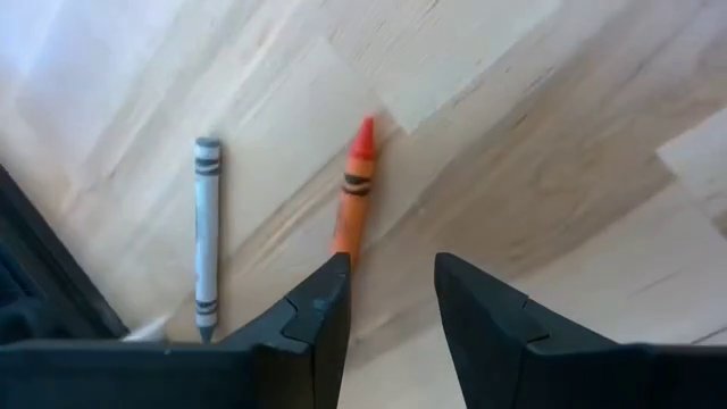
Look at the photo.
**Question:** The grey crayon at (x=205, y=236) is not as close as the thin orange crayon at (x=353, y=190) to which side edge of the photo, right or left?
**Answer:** right

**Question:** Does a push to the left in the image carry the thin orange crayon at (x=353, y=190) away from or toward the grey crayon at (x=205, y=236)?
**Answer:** toward

